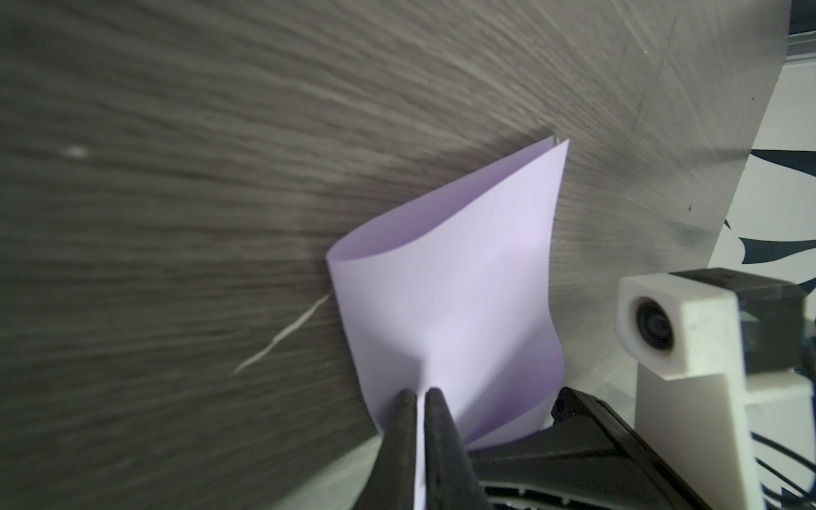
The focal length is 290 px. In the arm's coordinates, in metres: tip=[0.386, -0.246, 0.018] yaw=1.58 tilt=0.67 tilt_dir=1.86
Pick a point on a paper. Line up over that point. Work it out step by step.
Paper: pixel (440, 273)
Spot straight below the gripper: (405, 399)
Gap right in the image ≈ 0.008 m
Gap up in the image ≈ 0.044 m
Image right, in the arm's axes = (cos(yaw), sin(yaw)) = (cos(1.58), sin(1.58)) = (-0.009, 1.000)
Image up, in the arm's axes = (-sin(yaw), cos(yaw)) = (-1.000, -0.009)
Move = gap right × image right + gap up × image up = 0.008 × (-0.009, 1.000) + 0.044 × (-1.000, -0.009) = (-0.044, 0.008) m
Goal = tip + move = (0.386, -0.246) + (-0.044, 0.008) = (0.342, -0.238) m
Length of the move = √((-0.044)² + 0.008²) = 0.045 m
Lined up already (within 0.02 m)? 0.045 ≥ 0.02, so no
